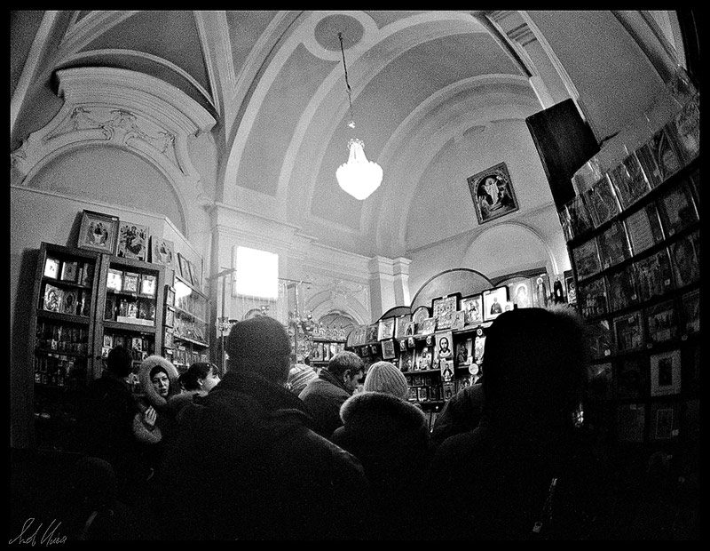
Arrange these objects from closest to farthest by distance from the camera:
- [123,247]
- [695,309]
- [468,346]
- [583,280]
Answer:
1. [695,309]
2. [583,280]
3. [123,247]
4. [468,346]

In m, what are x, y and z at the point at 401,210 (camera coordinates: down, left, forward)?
(-1.44, -1.03, 10.65)

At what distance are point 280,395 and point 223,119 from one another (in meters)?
7.28

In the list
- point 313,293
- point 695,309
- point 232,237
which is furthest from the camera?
point 313,293

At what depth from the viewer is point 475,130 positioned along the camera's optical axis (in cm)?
948

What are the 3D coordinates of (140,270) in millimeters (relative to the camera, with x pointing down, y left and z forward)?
(-55, 2426, 5441)

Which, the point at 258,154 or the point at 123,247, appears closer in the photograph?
the point at 123,247

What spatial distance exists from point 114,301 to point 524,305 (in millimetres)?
4871

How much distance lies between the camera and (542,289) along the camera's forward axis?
604cm

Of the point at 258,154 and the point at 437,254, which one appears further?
the point at 437,254

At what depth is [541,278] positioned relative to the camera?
6.11 meters

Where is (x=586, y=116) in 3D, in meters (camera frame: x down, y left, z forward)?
(-1.05, -1.53, 3.18)

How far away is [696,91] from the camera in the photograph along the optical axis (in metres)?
1.98

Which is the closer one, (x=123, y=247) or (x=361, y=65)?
(x=123, y=247)

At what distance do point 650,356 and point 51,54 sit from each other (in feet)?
21.4

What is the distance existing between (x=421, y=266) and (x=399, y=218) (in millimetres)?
1182

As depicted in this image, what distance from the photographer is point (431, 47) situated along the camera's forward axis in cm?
828

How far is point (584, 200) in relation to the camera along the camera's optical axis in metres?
2.87

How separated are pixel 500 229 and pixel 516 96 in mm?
2376

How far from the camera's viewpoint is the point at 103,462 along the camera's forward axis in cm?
223

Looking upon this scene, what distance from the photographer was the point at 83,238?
16.9 feet

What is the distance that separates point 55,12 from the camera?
425 centimetres

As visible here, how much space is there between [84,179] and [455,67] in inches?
252
